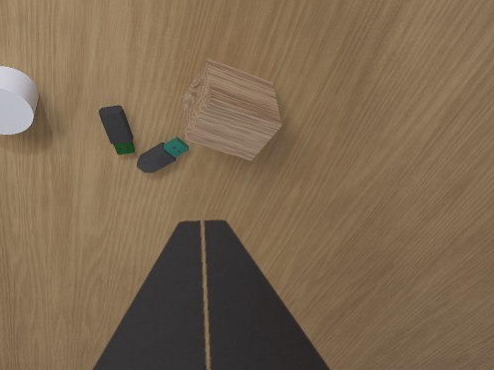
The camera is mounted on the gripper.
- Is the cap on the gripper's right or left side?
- The cap is positioned to the gripper's left.
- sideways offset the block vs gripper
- The lateral shift required before the jaws line up with the block is 22mm to the right.
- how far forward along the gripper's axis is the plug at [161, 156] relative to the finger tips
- Along the tool axis, the plug at [161, 156] sits beyond the tool tip by 176mm.
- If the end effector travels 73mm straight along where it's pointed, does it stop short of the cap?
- Yes
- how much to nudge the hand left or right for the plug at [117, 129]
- The arm's lateral step to align the jaws with the plug at [117, 129] is 46mm to the left.
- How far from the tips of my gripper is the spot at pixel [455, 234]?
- The distance separating the spot at pixel [455, 234] from the fingertips is 423mm.
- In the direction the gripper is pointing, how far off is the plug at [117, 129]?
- Counting only the direction the gripper points, the plug at [117, 129] is ahead of the jaw tips by 177mm.
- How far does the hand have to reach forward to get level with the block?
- Along the gripper's pointing direction, the block lies ahead of the fingertips by 148mm.
